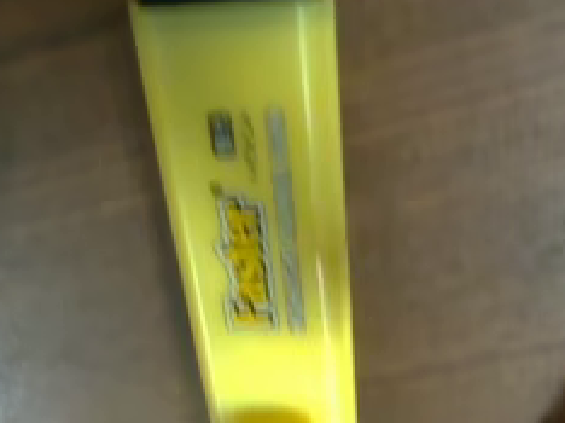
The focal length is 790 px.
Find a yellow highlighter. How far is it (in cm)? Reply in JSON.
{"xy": [230, 8], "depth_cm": 9.5}
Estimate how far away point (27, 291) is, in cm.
13.4
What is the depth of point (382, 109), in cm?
11.5
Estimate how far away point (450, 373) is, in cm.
13.7
